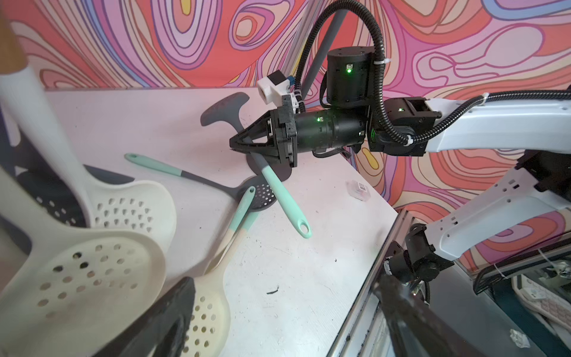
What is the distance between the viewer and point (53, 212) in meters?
0.15

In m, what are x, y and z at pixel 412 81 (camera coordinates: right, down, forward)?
(0.402, -0.281, 0.639)

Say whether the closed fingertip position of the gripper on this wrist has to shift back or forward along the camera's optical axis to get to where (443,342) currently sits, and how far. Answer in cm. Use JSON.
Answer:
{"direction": "back", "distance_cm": 3.6}

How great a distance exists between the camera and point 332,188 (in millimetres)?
638

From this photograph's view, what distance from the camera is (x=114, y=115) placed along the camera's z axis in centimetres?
44.7

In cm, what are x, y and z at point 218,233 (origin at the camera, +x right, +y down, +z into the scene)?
(-13.3, 10.5, 39.0)

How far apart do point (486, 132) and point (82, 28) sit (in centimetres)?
74.9

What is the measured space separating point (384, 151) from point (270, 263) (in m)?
0.28

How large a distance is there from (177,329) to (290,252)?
0.37 m

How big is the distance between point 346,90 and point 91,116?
1.688ft

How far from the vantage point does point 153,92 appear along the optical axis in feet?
1.79

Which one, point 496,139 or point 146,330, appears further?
point 496,139

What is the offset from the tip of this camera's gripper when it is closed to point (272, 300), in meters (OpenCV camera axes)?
(-0.026, 0.158, 0.260)

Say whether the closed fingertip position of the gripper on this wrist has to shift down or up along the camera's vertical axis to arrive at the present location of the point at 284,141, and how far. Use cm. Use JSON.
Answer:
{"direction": "up", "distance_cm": 9.5}

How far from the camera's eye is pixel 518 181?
32.1 cm

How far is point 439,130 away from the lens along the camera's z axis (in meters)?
0.27

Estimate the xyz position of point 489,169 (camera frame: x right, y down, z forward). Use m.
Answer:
(0.588, -0.016, 0.578)

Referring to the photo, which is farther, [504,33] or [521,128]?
[504,33]

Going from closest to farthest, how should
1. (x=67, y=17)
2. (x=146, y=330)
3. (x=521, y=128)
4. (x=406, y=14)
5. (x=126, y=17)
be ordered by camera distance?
1. (x=146, y=330)
2. (x=521, y=128)
3. (x=67, y=17)
4. (x=126, y=17)
5. (x=406, y=14)

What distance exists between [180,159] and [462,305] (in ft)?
2.76

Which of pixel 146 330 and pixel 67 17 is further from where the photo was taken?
pixel 67 17

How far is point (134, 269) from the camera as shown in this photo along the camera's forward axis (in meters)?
0.19

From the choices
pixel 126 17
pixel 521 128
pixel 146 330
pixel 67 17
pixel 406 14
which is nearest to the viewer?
pixel 146 330

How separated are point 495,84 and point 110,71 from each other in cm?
98.8

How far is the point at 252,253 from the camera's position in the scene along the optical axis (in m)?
0.39

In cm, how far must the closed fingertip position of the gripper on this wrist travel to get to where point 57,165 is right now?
16.4

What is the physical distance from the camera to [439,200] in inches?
26.75
